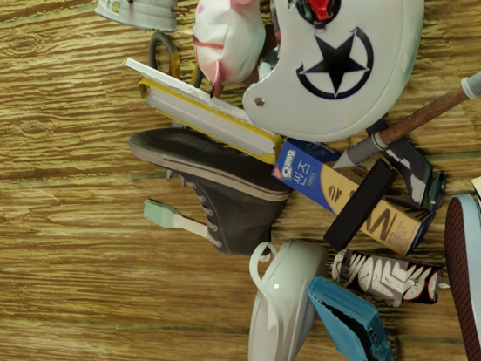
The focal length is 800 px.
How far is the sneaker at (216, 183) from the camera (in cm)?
107.8
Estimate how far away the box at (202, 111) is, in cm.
102.2
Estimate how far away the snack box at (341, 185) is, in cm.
100.2
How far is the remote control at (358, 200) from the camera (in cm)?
96.1
